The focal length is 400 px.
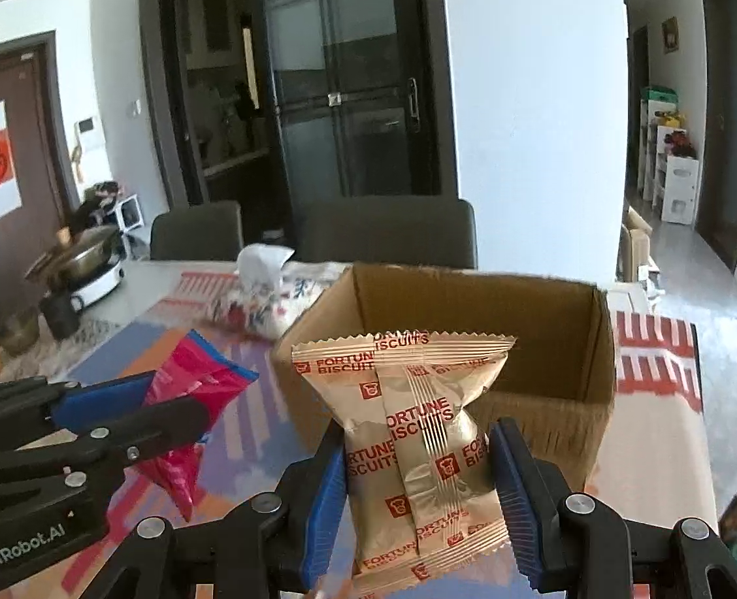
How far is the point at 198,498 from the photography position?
0.345m

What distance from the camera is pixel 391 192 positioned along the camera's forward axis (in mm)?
1623

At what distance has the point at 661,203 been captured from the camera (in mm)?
2794

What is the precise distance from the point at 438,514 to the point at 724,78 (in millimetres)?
3599

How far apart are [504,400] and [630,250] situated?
4.510ft

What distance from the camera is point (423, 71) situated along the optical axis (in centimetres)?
130.5

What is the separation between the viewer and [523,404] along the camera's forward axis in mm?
203

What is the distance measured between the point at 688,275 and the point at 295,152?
2.385 metres

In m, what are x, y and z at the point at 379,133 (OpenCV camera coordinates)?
(0.031, -0.662, 1.515)

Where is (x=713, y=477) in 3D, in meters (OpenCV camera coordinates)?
(1.107, 0.581, 0.852)

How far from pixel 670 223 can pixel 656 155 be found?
0.659m

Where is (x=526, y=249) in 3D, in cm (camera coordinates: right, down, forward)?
(57.7, -19.1, 140.0)

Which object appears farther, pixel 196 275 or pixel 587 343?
pixel 196 275

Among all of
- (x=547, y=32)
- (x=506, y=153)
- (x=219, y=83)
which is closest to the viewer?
(x=547, y=32)

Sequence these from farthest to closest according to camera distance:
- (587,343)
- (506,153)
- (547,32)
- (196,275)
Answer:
(506,153), (547,32), (196,275), (587,343)

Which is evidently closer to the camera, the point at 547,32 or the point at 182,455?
the point at 182,455

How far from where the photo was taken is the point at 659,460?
284mm

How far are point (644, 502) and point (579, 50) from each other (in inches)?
51.15

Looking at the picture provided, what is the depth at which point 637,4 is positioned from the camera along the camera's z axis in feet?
9.395

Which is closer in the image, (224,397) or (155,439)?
(155,439)

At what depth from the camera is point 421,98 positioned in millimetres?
1364

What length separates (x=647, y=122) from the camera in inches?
113.95

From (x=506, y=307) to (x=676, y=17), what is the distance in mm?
4241
